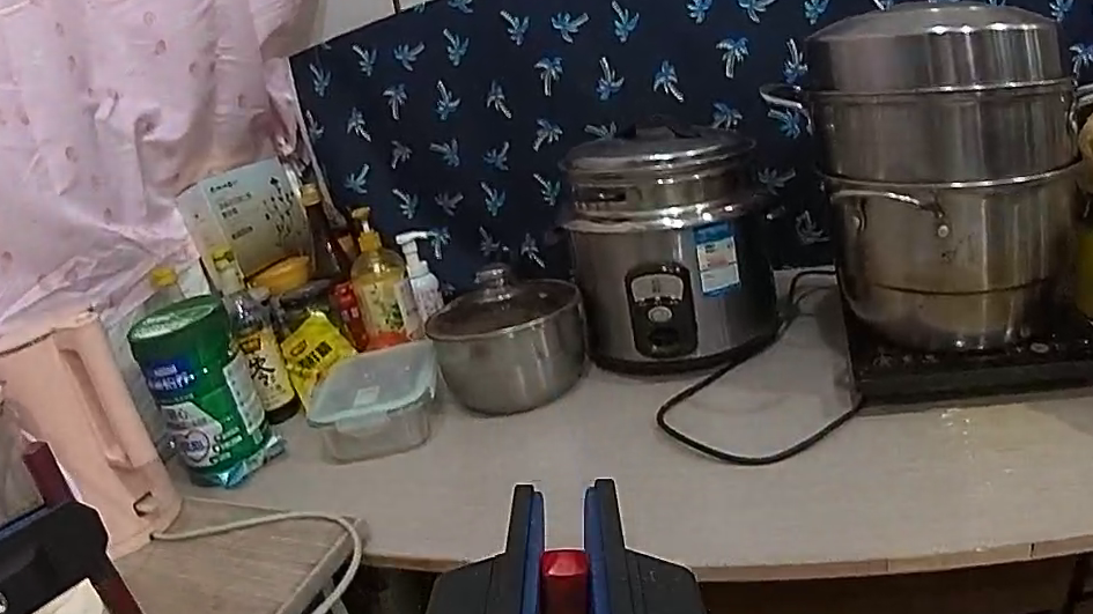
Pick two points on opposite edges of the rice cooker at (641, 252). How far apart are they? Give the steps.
Actual size: about 22.6 cm
Opposite edges: (574, 268), (765, 225)
Size in the image = sqrt((765 - 574)^2 + (268 - 225)^2) = 196 px
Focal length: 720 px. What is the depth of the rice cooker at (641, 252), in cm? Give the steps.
Depth = focal length * actual size / size in the image = 720 * 22.6 / 196 = 83.0 cm
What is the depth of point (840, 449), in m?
0.62
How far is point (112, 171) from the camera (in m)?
0.81
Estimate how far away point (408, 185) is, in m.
1.19
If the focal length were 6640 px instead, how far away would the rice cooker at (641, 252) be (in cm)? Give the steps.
Depth = focal length * actual size / size in the image = 6640 * 22.6 / 196 = 765.6 cm
